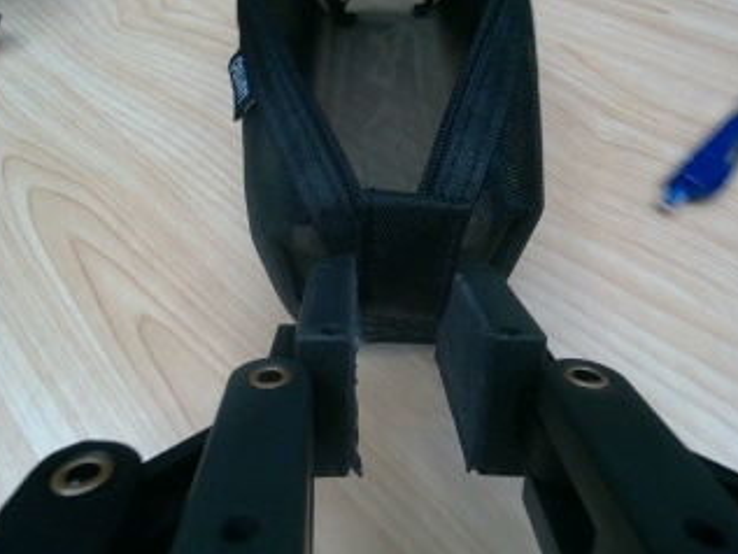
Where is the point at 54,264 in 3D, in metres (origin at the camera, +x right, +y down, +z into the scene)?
(-0.117, -0.005, 0.182)

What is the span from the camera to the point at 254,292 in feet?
0.57

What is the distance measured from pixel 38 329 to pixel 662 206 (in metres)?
0.23

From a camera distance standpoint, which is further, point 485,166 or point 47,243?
point 47,243

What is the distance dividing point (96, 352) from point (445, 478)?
11.6 centimetres

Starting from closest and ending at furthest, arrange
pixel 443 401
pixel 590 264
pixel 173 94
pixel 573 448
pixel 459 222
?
pixel 573 448 → pixel 459 222 → pixel 443 401 → pixel 590 264 → pixel 173 94

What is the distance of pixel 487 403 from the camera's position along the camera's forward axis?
0.258ft

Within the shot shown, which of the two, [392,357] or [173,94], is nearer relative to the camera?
[392,357]

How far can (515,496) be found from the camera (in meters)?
0.13

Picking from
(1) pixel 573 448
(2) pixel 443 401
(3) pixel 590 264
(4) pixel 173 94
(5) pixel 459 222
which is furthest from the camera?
(4) pixel 173 94

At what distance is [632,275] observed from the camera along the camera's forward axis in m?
0.17

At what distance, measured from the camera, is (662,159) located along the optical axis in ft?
0.66

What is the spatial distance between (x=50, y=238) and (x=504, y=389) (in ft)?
0.61

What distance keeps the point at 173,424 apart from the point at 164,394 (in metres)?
0.01

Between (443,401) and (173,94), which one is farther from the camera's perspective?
(173,94)

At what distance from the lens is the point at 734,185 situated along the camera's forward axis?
0.19m

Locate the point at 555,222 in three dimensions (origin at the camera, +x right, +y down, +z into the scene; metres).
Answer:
(0.067, -0.020, 0.186)

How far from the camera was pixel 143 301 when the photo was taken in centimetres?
17.2

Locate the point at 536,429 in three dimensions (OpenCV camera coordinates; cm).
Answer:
(2.5, 2.3, 7.6)

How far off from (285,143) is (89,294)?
0.387 feet

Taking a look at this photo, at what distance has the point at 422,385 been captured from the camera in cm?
15.2

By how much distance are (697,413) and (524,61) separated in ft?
0.36

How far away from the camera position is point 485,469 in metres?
0.08
